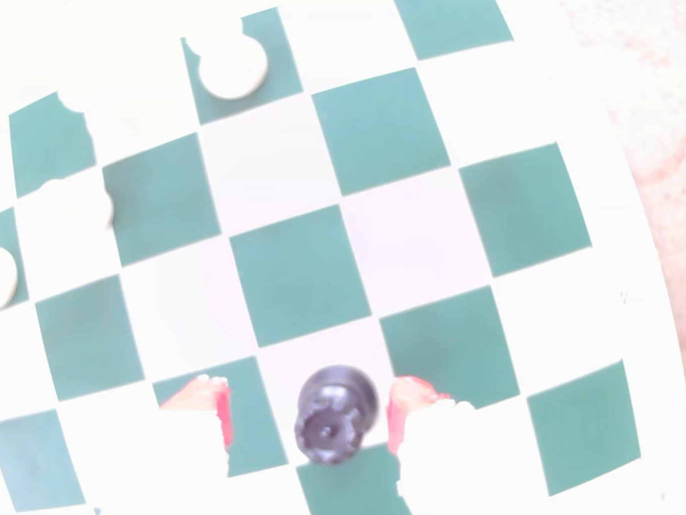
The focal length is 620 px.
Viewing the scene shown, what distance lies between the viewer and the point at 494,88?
19.4 centimetres

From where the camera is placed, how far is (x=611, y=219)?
0.19 metres

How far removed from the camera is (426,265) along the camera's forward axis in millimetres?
188

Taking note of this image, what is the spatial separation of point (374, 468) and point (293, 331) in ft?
0.16

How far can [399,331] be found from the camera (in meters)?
0.19

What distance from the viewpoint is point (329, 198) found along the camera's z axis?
0.626 ft

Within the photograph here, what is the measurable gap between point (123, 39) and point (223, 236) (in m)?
0.09

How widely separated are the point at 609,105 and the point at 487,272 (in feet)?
0.25

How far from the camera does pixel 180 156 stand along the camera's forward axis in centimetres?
19.4

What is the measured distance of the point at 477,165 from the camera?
0.626ft

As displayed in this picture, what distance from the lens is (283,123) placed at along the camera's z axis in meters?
0.19

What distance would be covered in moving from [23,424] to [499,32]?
0.22m

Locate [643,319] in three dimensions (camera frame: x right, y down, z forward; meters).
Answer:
(0.101, 0.020, 0.184)

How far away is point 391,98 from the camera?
0.637 ft

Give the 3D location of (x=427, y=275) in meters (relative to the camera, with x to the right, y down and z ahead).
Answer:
(0.026, 0.005, 0.187)

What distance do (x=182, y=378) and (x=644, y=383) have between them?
0.15 metres

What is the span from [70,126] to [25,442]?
0.11 metres

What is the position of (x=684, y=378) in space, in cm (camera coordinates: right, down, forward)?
(12.0, 4.1, 18.1)
